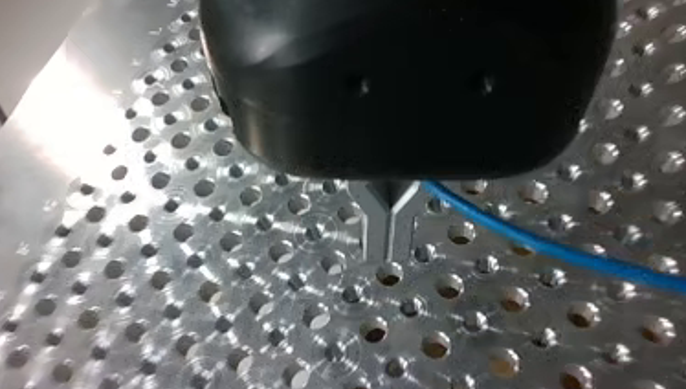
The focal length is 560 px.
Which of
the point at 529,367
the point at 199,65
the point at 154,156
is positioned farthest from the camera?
the point at 199,65

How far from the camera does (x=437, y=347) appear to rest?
0.169 m

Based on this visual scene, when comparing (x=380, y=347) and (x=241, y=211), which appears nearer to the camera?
(x=380, y=347)

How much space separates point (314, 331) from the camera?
0.179 m

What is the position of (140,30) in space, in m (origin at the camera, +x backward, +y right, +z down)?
(-0.274, -0.098, -0.079)

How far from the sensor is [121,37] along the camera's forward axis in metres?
0.273

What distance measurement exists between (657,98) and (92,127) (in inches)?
8.87

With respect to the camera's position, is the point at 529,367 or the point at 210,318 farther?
the point at 210,318

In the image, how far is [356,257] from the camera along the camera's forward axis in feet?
0.621

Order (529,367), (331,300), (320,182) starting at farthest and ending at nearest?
(320,182) > (331,300) > (529,367)

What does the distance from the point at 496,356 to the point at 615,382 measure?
1.28 inches

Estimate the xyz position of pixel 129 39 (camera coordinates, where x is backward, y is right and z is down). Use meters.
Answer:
(-0.272, -0.103, -0.074)

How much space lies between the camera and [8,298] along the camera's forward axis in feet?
0.678

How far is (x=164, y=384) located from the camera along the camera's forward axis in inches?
7.02

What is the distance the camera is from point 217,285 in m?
0.194

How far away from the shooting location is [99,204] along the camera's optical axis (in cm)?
22.2

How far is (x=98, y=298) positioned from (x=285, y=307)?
0.230ft

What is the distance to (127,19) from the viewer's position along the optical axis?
0.280m

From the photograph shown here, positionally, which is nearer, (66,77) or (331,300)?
(331,300)

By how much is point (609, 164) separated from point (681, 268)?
1.61 inches

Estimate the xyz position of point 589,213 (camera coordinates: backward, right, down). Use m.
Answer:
(-0.182, 0.080, 0.006)

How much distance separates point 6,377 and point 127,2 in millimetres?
187

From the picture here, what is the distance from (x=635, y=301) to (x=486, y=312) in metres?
0.043
